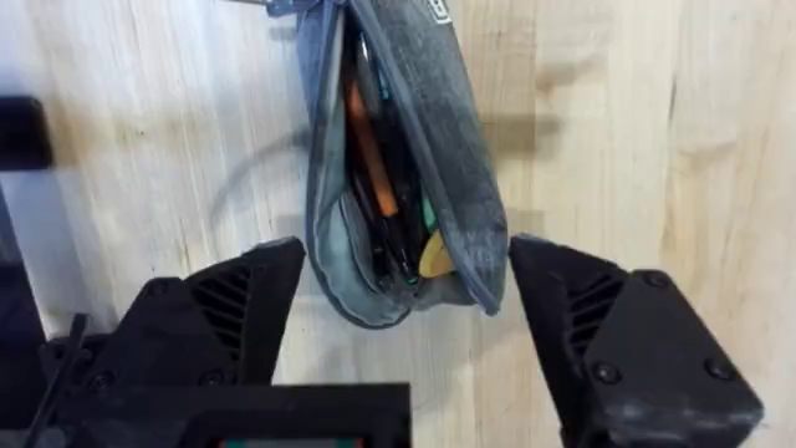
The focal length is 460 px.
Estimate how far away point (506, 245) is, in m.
0.245
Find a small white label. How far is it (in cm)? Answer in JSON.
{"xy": [440, 20], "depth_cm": 24.0}
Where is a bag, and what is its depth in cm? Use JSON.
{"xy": [388, 36], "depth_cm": 19.7}
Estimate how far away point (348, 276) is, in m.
0.249
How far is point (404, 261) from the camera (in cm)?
29.0
